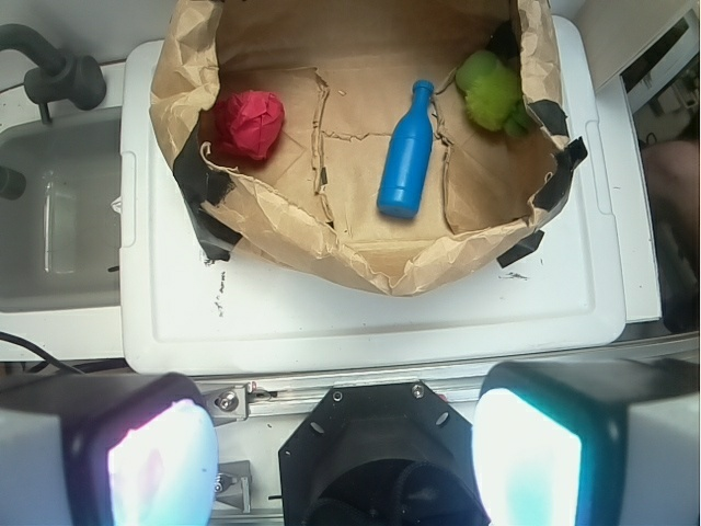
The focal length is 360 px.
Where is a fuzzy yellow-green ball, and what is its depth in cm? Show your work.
Pixel: (491, 91)
Opposite edges: (476, 51), (508, 135)
Size in pixels = sqrt((508 - 476)^2 + (135 - 51)^2) = 90 px
True size: about 7.0 cm
Distance from the camera = focal length * true size / size in pixels = 360 * 7.0 / 90 = 28.0 cm
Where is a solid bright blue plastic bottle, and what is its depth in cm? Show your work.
Pixel: (408, 163)
Opposite edges: (395, 218), (424, 80)
Size in pixels = sqrt((424 - 395)^2 + (218 - 80)^2) = 141 px
True size: about 11.4 cm
Distance from the camera = focal length * true size / size in pixels = 360 * 11.4 / 141 = 29.1 cm
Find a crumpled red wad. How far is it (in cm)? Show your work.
Pixel: (246, 124)
Opposite edges: (213, 124), (281, 127)
Size in pixels = sqrt((281 - 213)^2 + (127 - 124)^2) = 68 px
True size: about 5.1 cm
Distance from the camera = focal length * true size / size in pixels = 360 * 5.1 / 68 = 27.0 cm
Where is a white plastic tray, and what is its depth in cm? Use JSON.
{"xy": [362, 329], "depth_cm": 28.8}
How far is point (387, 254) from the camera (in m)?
0.286
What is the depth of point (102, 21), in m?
0.284
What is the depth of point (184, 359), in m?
0.287
